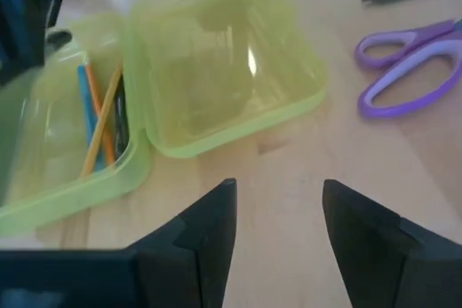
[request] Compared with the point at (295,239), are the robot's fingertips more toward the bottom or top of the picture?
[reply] The robot's fingertips are nearer the top of the picture than the point at (295,239).
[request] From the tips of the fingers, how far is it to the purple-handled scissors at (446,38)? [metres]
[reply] I estimate 0.186 m.
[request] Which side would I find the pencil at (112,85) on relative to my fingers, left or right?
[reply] Hmm, left.
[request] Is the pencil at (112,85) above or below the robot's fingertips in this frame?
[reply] In the frame, the pencil at (112,85) is above the robot's fingertips.
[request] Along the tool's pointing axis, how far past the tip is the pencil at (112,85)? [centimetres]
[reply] 17.8 cm along the approach axis.
